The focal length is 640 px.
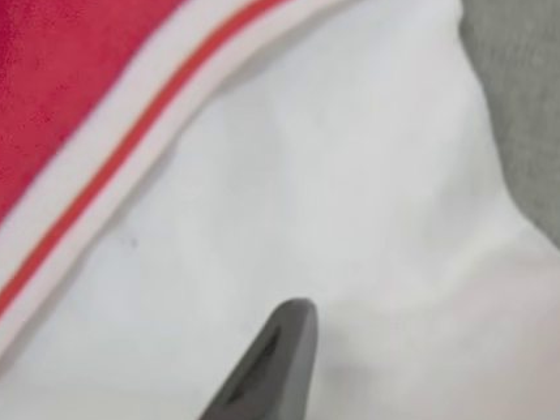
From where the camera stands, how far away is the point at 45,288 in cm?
13.5

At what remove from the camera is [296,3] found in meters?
0.132

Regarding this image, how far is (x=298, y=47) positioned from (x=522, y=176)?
1.98 inches

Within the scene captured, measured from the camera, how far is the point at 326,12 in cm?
12.9

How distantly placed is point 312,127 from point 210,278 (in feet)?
0.116

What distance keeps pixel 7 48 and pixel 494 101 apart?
0.335ft

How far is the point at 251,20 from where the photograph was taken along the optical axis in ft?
0.433

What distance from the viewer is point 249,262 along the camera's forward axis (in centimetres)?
12.9

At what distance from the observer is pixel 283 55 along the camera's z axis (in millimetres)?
127

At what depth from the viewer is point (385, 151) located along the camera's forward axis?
0.403ft

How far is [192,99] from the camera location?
0.133 m

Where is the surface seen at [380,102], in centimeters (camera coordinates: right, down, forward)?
(1.9, -2.1, 12.3)

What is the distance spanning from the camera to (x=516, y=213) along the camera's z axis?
121 millimetres

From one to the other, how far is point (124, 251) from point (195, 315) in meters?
0.019

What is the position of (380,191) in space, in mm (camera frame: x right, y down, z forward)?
(19, -4, 124)

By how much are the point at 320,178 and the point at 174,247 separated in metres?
0.032

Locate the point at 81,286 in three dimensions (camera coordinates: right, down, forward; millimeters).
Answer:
(-38, 15, 135)

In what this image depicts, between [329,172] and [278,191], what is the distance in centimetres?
1.1
